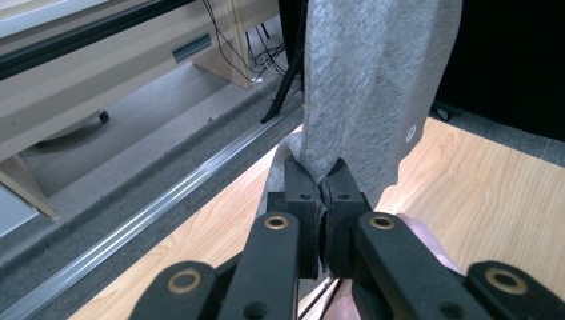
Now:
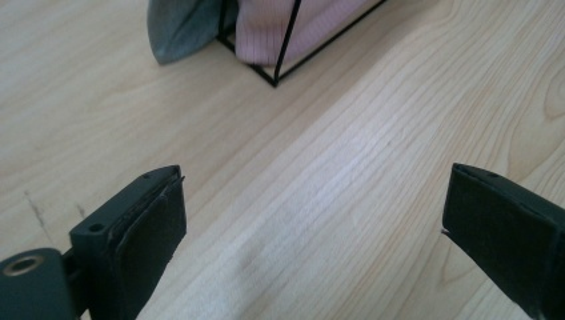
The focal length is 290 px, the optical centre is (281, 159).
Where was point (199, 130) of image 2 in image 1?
out of view
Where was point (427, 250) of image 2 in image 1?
out of view
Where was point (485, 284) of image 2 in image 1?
out of view
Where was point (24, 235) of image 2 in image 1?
out of view
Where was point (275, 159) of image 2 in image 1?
out of view
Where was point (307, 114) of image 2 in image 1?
out of view
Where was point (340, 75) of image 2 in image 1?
out of view
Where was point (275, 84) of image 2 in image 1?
out of view
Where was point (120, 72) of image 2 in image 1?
out of view
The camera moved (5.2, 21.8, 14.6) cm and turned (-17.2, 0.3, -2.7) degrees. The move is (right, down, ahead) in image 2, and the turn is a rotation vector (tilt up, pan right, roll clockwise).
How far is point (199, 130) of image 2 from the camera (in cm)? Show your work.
Same point in image 1: out of view, so can't triangulate
Depth by eye: about 18.8 cm
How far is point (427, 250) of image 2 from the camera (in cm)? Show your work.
Same point in image 1: out of view, so can't triangulate
Depth by eye: about 14.8 cm
